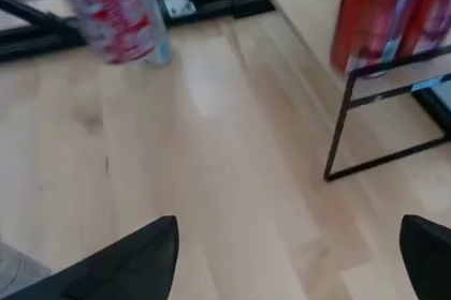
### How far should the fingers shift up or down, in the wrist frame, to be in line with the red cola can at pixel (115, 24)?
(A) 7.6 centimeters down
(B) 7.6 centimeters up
(B) 7.6 centimeters up

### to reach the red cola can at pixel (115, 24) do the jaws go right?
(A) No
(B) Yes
(A) No

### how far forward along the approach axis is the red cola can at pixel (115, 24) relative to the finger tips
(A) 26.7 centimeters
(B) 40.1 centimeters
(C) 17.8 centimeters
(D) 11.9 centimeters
(A) 26.7 centimeters

